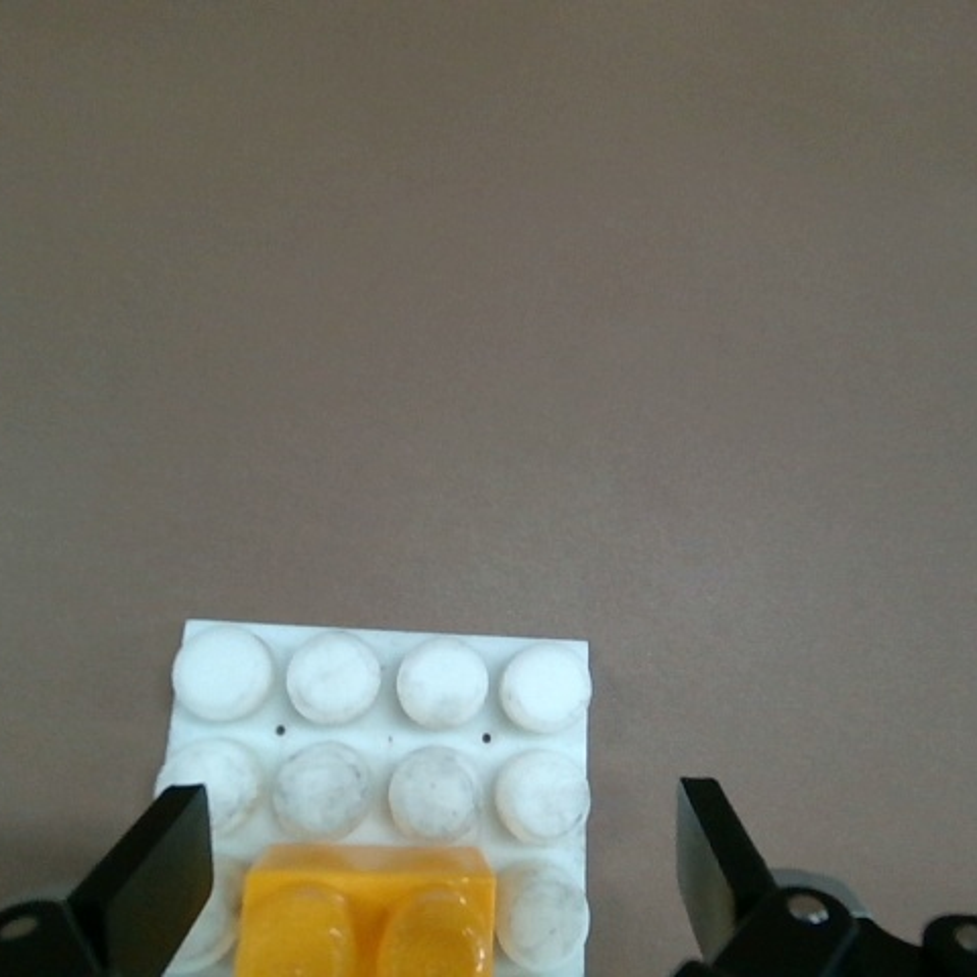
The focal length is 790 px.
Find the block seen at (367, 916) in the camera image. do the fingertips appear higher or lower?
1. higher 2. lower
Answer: 1. higher
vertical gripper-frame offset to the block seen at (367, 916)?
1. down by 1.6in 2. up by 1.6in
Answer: 1. down by 1.6in
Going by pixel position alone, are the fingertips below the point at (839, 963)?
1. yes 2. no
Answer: 2. no
